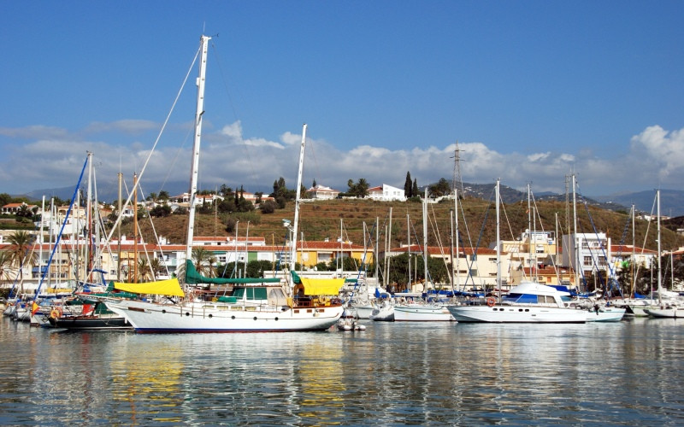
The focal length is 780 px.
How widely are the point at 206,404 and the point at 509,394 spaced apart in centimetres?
949

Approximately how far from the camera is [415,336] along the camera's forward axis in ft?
157

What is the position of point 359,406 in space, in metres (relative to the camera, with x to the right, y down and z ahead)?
(0.51, 5.57, 22.61)

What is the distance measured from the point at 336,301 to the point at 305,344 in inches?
572

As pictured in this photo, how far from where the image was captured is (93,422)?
20.3m

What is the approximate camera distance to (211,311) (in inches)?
1882

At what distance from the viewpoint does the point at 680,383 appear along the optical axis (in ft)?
90.9

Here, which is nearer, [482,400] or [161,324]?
[482,400]

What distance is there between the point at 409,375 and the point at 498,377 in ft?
10.7

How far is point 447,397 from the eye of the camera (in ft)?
79.5

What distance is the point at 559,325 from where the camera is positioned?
60.8 m

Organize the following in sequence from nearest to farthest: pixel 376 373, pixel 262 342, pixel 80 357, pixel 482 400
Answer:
pixel 482 400, pixel 376 373, pixel 80 357, pixel 262 342

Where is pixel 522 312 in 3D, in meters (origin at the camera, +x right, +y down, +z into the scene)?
(14.29, 7.81, 61.88)

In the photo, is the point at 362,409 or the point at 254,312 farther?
the point at 254,312

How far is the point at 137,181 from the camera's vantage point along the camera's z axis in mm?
54750

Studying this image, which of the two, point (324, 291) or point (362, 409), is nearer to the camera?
point (362, 409)

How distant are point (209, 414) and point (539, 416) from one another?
8.96 metres

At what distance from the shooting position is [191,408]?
22.1m

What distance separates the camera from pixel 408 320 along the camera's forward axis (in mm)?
65438

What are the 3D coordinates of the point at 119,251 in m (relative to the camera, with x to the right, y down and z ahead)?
(-16.51, 2.82, 58.03)

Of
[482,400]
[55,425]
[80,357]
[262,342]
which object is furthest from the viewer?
[262,342]

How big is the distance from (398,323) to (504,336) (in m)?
15.8

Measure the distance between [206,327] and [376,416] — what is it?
28.1 meters
